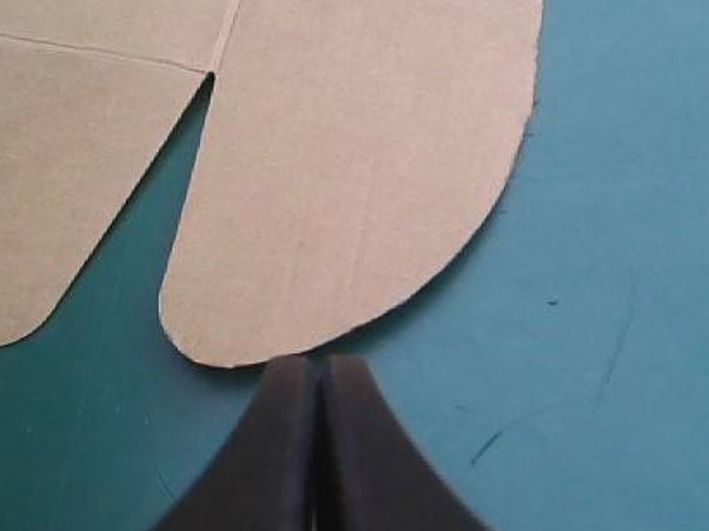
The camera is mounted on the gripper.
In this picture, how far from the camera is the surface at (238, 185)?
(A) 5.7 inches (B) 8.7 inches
B
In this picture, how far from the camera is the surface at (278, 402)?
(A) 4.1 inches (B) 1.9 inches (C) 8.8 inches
A
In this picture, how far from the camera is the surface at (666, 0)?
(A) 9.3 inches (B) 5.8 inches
A
